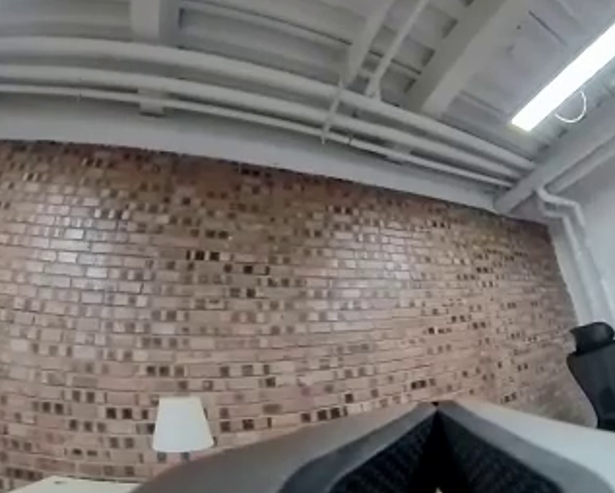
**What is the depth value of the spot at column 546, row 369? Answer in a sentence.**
The distance between the lens and the spot at column 546, row 369 is 1.59 m.

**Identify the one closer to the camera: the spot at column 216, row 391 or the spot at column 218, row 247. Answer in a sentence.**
Of the spot at column 216, row 391 and the spot at column 218, row 247, the lower depth value goes to the spot at column 216, row 391.

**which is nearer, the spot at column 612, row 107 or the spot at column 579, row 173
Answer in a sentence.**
The nearer to the camera, of the spot at column 612, row 107 and the spot at column 579, row 173, is the spot at column 612, row 107.

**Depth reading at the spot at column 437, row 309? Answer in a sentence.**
The camera is separated from the spot at column 437, row 309 by 1.63 m.

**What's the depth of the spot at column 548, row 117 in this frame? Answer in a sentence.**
From where the picture was taken, the spot at column 548, row 117 is about 1.75 m away.

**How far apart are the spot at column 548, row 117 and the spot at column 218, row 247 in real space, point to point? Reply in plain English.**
Straight-line distance, the spot at column 548, row 117 to the spot at column 218, row 247: 2.62 m.

